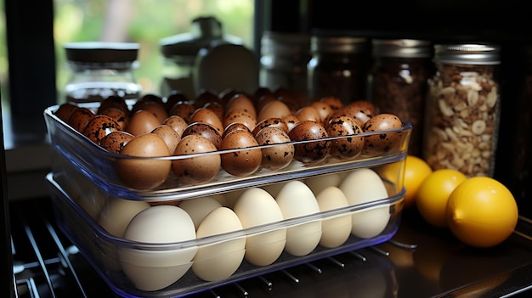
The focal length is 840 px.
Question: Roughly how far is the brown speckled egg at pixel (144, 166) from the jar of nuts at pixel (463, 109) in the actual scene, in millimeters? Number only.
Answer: 355

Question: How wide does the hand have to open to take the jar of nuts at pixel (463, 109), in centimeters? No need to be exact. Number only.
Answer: 7

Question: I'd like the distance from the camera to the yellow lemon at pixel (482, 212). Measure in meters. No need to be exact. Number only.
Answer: 0.73

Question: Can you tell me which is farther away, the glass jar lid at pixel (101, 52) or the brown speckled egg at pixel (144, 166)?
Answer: glass jar lid

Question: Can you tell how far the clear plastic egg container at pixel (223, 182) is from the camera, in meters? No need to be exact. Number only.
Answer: 0.64

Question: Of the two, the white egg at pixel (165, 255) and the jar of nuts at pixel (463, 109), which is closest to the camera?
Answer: white egg

